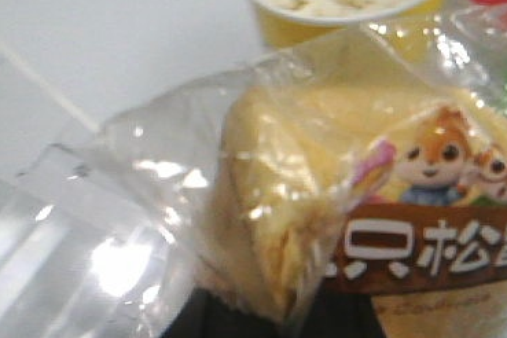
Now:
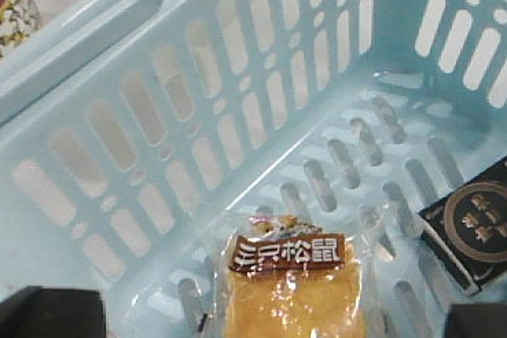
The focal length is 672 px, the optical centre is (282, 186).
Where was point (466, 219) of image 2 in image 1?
out of view
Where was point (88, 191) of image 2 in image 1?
hidden
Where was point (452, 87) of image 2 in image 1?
out of view
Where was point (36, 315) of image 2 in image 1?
on the gripper
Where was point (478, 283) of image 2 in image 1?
out of view
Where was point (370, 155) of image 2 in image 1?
out of view
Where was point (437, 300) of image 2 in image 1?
out of view
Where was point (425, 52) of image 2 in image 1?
out of view
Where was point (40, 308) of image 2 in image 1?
on the gripper
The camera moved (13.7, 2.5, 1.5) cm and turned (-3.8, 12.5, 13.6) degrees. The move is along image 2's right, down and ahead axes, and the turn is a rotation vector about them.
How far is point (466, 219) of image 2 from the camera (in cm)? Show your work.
Match in image 1: out of view, so can't triangulate
Depth ≈ 38.0 cm
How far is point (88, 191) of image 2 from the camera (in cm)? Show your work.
Match in image 1: hidden, so can't triangulate
Depth ≈ 32.0 cm
